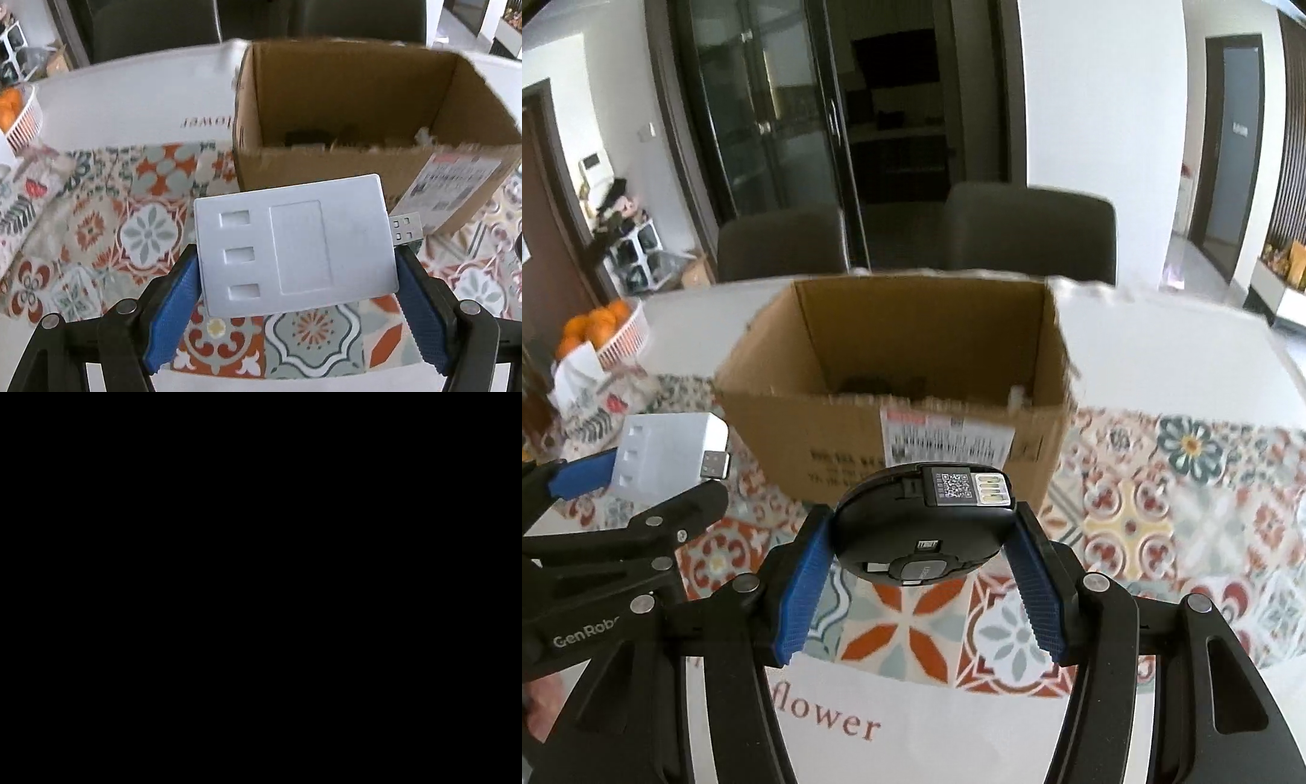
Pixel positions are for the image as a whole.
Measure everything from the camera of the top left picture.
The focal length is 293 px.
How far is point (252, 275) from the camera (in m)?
0.102
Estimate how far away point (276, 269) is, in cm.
10.3
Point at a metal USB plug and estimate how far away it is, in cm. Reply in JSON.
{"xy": [406, 227], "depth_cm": 11.2}
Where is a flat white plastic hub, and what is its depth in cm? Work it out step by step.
Location: (296, 242)
Endpoints: (287, 186), (303, 310)
Span in pixels = sqrt((303 - 287)^2 + (310 - 186)^2) = 125 px
True span: about 4.7 cm
Depth = focal length * true span / span in pixels = 293 * 4.7 / 125 = 11.0 cm
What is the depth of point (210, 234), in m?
0.106
